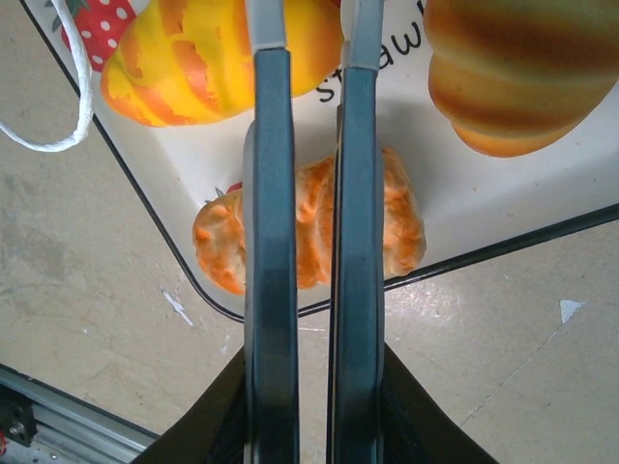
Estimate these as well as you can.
The estimated depth of the spot at pixel (329, 28) from the camera is fifteen centimetres.
The distance from the tray located at (484, 203) to the spot at pixel (331, 43) is ten centimetres.
The actual distance between the spot at pixel (155, 135) and the spot at pixel (575, 140) is close to twenty-two centimetres.
In camera coordinates, the tray located at (484, 203) has a depth of eighteen centimetres.
Measured point to point, the spot at pixel (594, 29) and the spot at pixel (488, 70) are three centimetres apart.
The estimated depth of the spot at pixel (594, 29) from the camera is ten centimetres.
The distance of the spot at pixel (478, 242) from the spot at pixel (329, 28) is about twelve centimetres.
